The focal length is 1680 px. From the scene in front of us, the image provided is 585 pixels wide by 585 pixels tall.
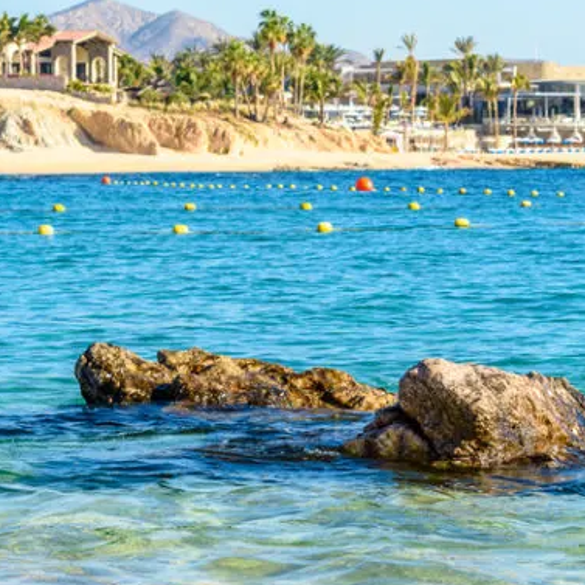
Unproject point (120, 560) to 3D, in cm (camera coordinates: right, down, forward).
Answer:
(-100, 155, 967)

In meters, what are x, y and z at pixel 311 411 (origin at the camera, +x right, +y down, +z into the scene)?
(0.16, 1.02, 14.39)

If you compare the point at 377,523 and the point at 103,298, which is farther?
the point at 103,298

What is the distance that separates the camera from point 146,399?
15292 millimetres

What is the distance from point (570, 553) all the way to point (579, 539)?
1.14 ft

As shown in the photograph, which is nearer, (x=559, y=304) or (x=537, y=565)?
(x=537, y=565)

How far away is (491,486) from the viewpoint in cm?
1141

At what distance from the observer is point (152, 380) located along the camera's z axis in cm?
1543

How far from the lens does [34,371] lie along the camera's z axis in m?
18.5

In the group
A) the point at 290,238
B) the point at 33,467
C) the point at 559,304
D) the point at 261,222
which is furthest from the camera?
the point at 261,222

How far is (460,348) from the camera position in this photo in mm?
20913

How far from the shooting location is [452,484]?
1148 centimetres

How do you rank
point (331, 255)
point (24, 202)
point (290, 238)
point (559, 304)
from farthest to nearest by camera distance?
point (24, 202) > point (290, 238) > point (331, 255) > point (559, 304)

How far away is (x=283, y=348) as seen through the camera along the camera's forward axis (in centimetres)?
2098

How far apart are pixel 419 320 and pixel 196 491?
13.3 meters

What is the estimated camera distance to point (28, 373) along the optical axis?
1835 centimetres

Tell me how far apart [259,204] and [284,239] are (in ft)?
90.9

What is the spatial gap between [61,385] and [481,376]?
621 centimetres

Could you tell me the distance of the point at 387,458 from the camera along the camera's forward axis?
12.3 m

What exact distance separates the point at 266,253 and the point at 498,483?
30.1 m

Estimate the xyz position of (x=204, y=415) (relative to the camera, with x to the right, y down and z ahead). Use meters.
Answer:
(-0.76, 1.06, 14.51)

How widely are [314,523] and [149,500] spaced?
53.6 inches

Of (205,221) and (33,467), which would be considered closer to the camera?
(33,467)
